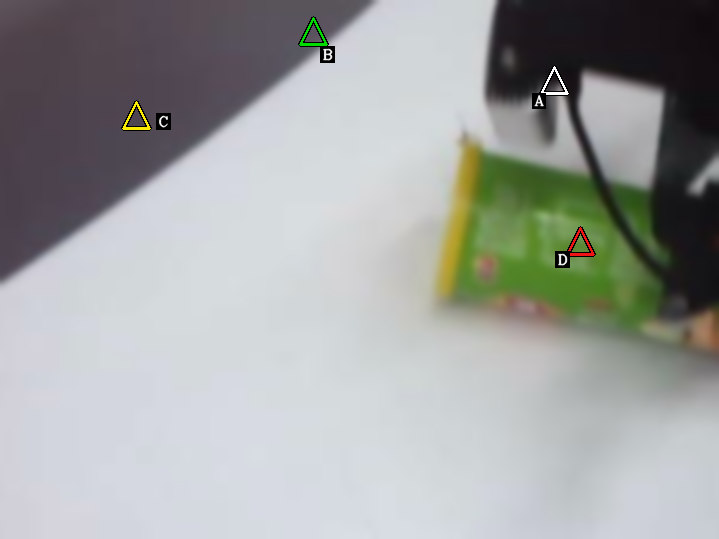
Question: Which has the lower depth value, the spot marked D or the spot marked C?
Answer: The spot marked D, I think.

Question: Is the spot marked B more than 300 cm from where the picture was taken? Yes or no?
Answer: no

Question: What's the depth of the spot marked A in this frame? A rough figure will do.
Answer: 37 cm or so.

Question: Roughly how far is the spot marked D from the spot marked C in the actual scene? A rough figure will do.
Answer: They're about 72 cm apart.

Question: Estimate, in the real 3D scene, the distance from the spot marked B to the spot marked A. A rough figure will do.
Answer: About 86 cm, straight-line.

